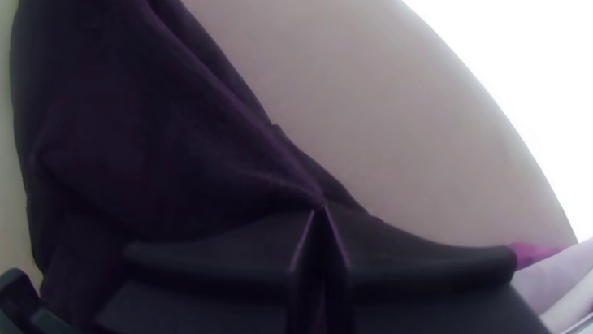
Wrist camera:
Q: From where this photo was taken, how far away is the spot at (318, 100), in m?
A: ~0.187 m
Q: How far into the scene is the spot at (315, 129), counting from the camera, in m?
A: ~0.181 m
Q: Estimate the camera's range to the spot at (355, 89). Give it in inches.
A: ~7.7 in
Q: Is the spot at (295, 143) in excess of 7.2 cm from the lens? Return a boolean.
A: true
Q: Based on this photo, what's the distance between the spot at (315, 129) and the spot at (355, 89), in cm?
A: ~4.6 cm
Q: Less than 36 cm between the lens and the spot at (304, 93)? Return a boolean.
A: true
